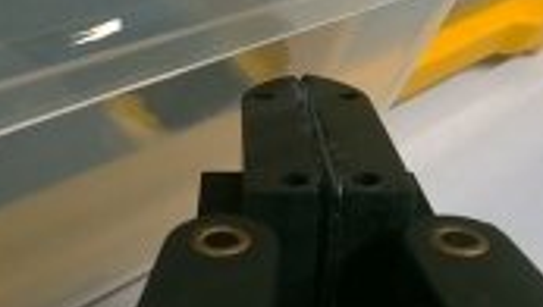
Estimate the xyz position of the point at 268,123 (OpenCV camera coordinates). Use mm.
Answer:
(-1, -4, 102)

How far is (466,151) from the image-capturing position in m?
0.220

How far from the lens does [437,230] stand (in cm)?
8.0

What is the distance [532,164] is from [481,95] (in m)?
0.032

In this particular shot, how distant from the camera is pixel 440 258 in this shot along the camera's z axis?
0.247ft

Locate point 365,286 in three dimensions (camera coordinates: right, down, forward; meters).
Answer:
(0.012, 0.017, 0.087)

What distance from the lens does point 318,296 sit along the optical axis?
88 mm

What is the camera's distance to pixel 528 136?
0.236 meters

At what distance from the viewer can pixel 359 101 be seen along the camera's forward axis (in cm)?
11.3

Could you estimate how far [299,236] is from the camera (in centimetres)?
8.6

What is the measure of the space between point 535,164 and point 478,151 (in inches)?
0.82

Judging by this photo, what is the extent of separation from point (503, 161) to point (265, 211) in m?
0.156

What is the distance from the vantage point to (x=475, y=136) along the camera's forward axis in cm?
22.7

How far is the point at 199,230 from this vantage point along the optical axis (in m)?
0.079

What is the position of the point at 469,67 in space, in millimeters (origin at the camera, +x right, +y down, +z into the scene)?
(73, -32, 254)
